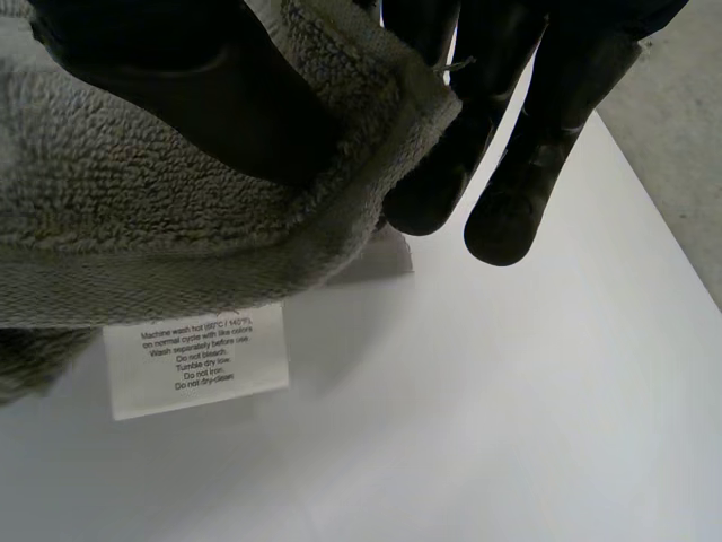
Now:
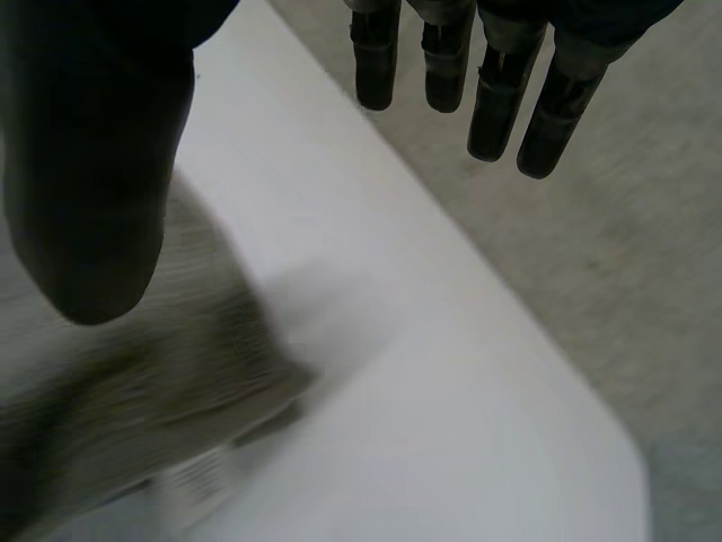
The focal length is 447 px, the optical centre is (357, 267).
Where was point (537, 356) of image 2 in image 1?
[676, 286]
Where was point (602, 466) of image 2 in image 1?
out of view
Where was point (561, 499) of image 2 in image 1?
[673, 438]
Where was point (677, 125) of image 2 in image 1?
out of view
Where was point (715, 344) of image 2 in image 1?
out of view
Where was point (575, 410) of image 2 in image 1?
[711, 354]
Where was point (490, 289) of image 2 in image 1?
[633, 202]
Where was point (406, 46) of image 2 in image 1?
out of view
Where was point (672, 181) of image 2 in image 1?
out of view
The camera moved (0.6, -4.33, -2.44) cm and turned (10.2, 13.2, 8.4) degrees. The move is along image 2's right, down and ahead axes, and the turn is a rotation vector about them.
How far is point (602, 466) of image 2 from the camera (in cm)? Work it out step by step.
Same point in image 1: out of view, so can't triangulate
Depth by eye ≈ 50.2 cm
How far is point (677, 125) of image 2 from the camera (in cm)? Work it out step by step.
Same point in image 1: out of view, so can't triangulate
Depth by eye ≈ 48.8 cm
